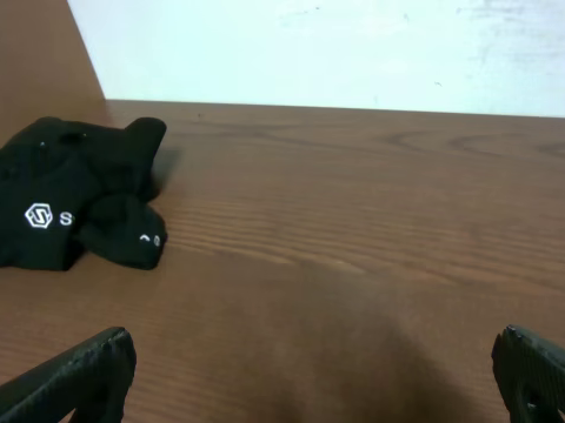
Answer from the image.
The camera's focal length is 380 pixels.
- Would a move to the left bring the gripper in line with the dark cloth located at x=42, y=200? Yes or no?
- yes
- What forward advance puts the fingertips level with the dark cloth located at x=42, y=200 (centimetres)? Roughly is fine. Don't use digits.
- twenty-four centimetres
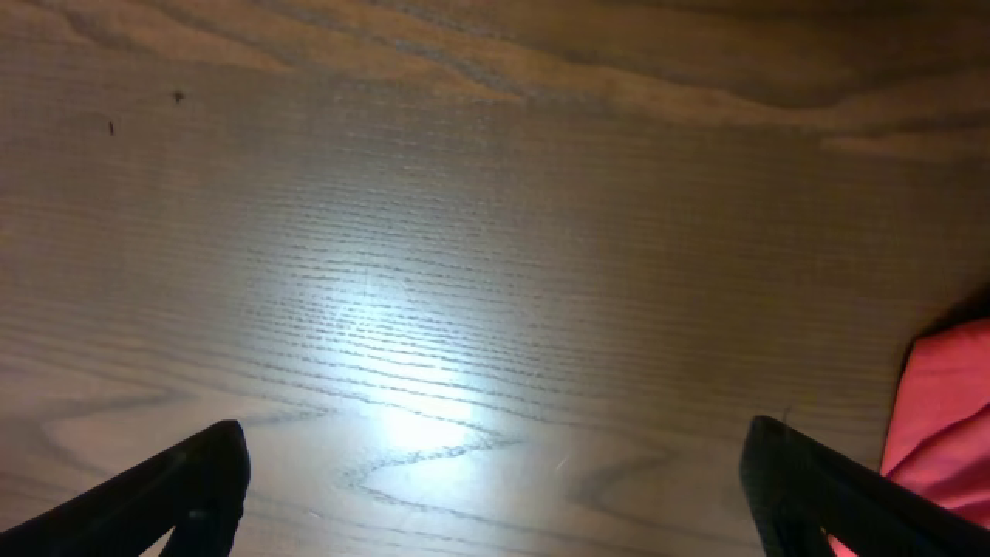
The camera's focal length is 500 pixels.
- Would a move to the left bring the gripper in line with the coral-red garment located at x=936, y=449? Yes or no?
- no
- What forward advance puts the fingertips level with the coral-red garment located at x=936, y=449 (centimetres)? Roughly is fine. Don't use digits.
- fourteen centimetres
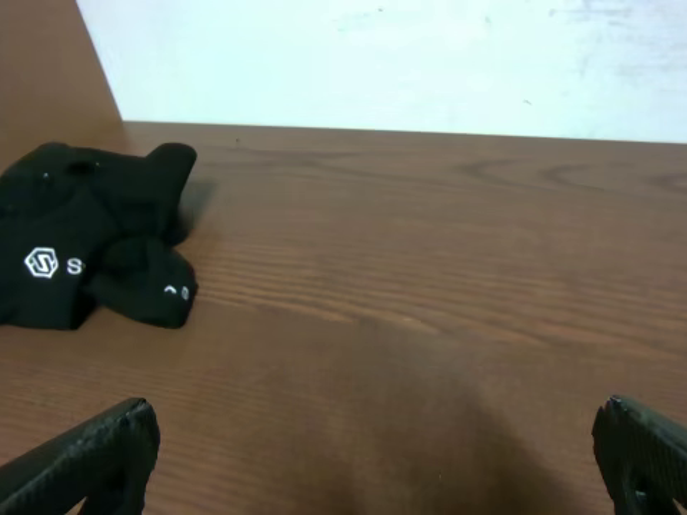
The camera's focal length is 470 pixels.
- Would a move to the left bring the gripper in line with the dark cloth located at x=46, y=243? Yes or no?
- yes
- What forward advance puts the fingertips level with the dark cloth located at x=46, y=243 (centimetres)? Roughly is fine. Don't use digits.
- twenty-four centimetres
